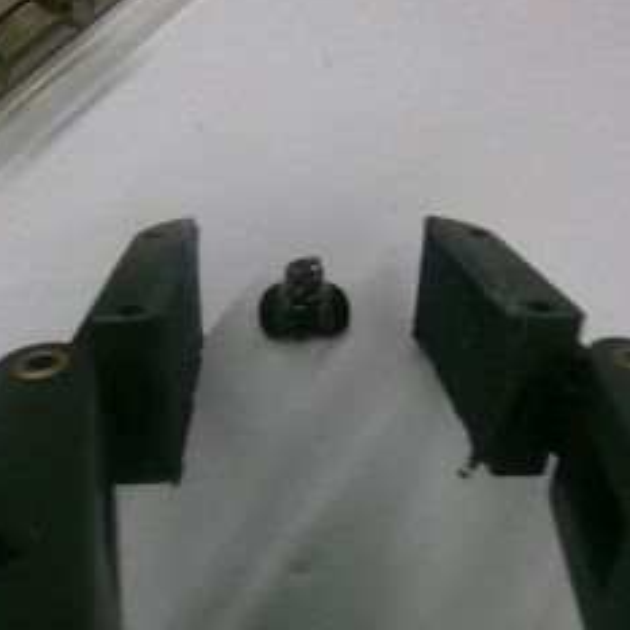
Width across the small black screw, please. (in centimeters)
-> 1.5 centimeters
I want to know how far the small black screw is from the camera.
A: 10.7 centimeters B: 7.5 centimeters
-> A: 10.7 centimeters
